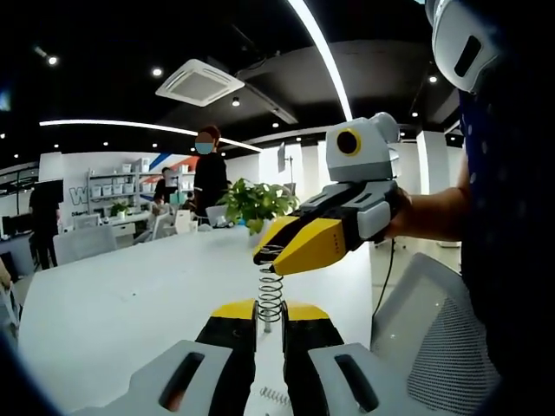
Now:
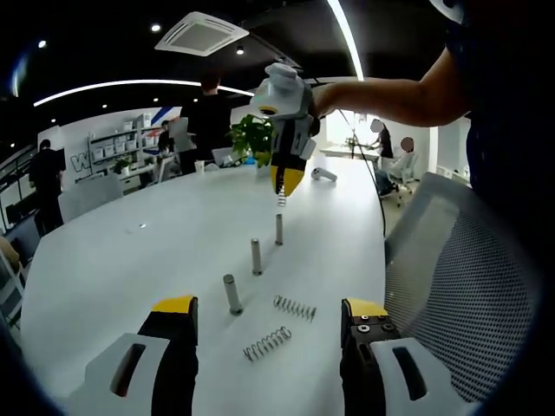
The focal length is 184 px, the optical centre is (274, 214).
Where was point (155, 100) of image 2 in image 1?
[154, 145]
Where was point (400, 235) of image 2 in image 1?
[387, 313]
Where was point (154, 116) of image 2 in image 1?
[152, 162]
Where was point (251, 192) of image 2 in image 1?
[242, 264]
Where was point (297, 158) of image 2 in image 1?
moved
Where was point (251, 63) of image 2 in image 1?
[246, 115]
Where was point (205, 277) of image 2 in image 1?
hidden
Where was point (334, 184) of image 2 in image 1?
hidden
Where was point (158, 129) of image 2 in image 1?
[155, 175]
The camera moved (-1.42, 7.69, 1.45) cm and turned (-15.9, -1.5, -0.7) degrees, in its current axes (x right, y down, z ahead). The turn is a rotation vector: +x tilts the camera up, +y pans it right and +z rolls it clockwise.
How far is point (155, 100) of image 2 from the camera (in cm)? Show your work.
In image 1: (154, 145)
Lens distortion: too large to triangulate
Estimated depth ≈ 383.7 cm
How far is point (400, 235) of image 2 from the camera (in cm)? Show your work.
In image 1: (387, 313)
Lens distortion: too large to triangulate
Estimated depth ≈ 28.8 cm
